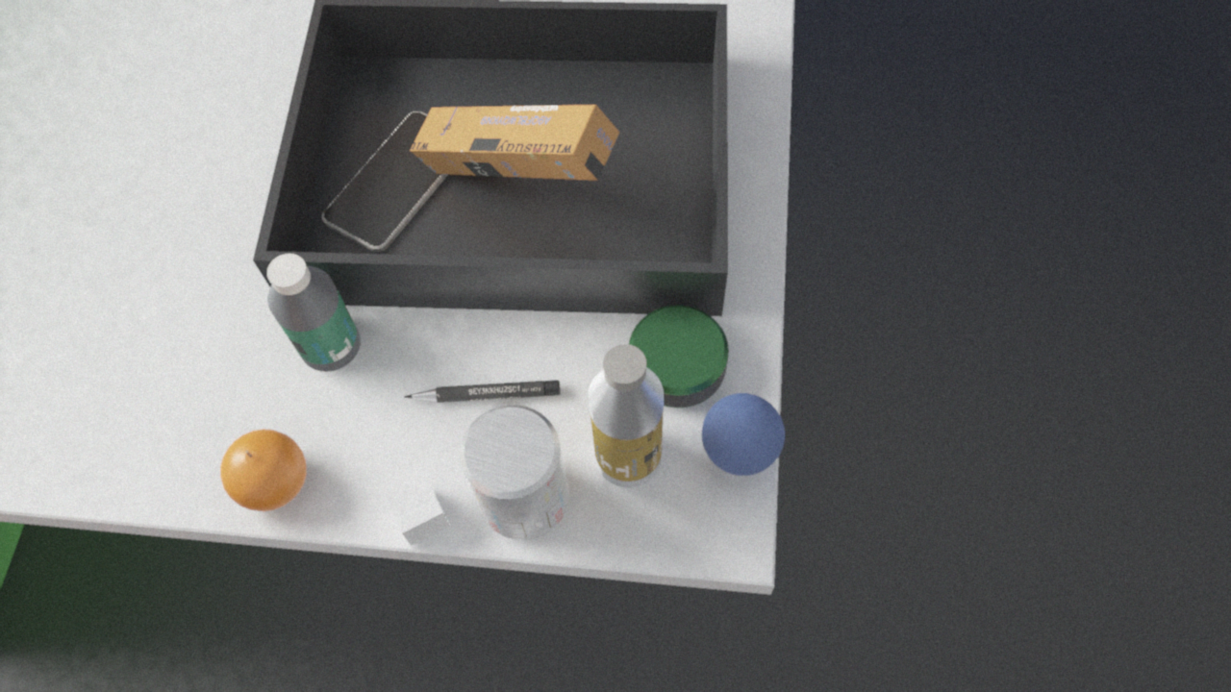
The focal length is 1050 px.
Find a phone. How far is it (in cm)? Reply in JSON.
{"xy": [385, 190], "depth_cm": 99.4}
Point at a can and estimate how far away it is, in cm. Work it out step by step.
Pixel: (683, 353)
Endpoints: (660, 309), (709, 396)
Apparent size = √((709 - 660)² + (396 - 309)²) = 100 px
Real size ≈ 8.7 cm
Distance from the camera = focal length × real size / apparent size = 1050 × 8.7 / 100 = 91.3 cm
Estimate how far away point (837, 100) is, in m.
2.04
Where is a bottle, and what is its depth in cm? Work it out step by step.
Pixel: (626, 418)
Endpoints: (590, 415), (663, 415)
Apparent size = 663 - 590 = 73 px
Real size ≈ 5.2 cm
Distance from the camera = focal length × real size / apparent size = 1050 × 5.2 / 73 = 74.8 cm
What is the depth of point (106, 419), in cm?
90.6
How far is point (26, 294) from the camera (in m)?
0.97
